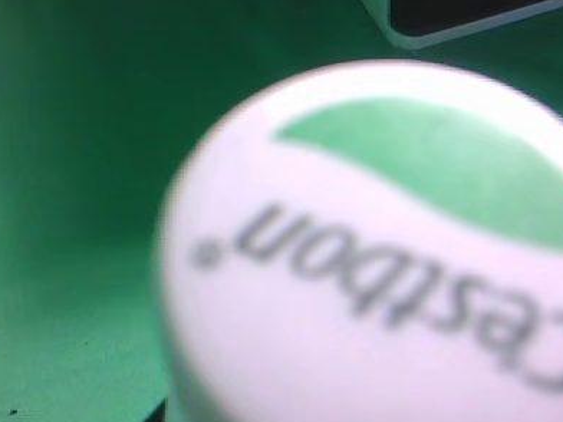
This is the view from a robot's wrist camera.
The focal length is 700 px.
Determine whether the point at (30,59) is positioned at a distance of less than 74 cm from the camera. yes
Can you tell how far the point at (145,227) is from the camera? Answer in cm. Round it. Around 45 cm.
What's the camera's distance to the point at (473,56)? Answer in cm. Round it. The depth is 51 cm.
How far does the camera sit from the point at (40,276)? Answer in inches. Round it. Somewhere near 17 in.
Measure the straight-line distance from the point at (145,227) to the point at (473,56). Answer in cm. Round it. Best guess: 26 cm.
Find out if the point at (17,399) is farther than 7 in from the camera yes
